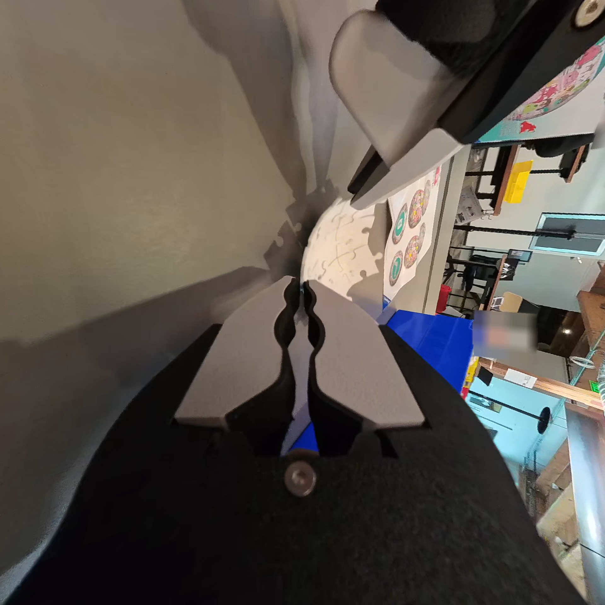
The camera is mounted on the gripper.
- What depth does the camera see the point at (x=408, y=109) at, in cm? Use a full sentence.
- The point at (x=408, y=109) sits 9.7cm from the camera.
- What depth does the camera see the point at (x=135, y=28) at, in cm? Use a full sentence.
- The point at (x=135, y=28) sits 7.3cm from the camera.
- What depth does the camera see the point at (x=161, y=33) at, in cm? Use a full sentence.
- The point at (x=161, y=33) sits 7.8cm from the camera.
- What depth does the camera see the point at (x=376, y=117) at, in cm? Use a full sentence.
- The point at (x=376, y=117) sits 10.1cm from the camera.
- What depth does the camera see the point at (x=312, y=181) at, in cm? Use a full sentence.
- The point at (x=312, y=181) sits 15.2cm from the camera.
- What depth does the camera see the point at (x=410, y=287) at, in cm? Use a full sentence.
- The point at (x=410, y=287) sits 41.4cm from the camera.
